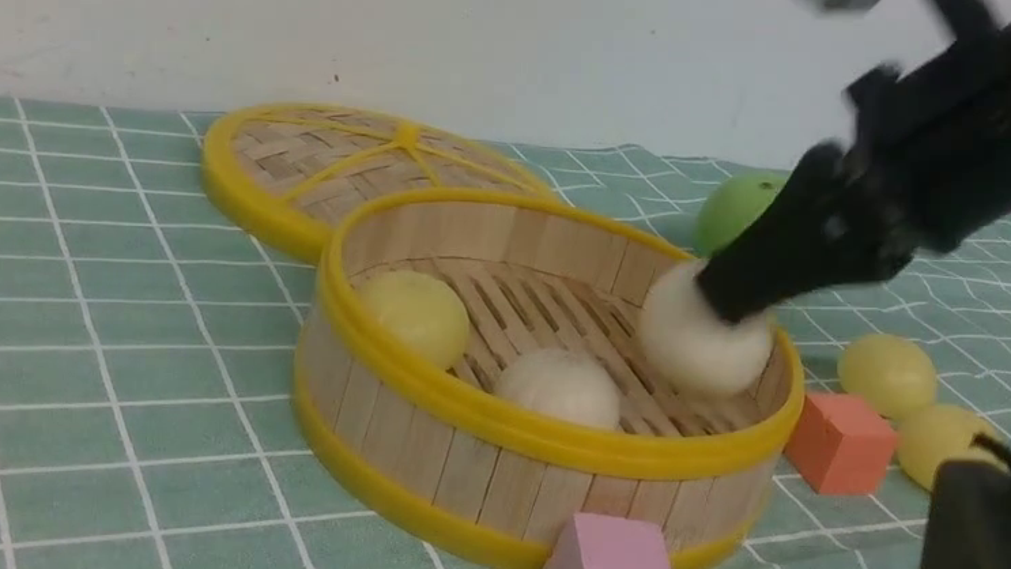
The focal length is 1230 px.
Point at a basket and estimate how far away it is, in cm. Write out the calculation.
Pixel: (479, 473)
Opposite edges: (312, 311), (771, 470)
Apparent span = sqrt((771 - 312)^2 + (470 - 311)^2) = 486 px
True span ≈ 19.5 cm
Depth = focal length * true span / apparent span = 1230 * 19.5 / 486 = 49.4 cm
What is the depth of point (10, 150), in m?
0.654
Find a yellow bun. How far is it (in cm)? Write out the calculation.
Pixel: (412, 305)
Opposite edges: (373, 276), (467, 344)
Apparent span = sqrt((467 - 373)^2 + (344 - 276)^2) = 116 px
True span ≈ 4.8 cm
Depth = focal length * true span / apparent span = 1230 * 4.8 / 116 = 50.9 cm
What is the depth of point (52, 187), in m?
0.632
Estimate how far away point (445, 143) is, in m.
0.776
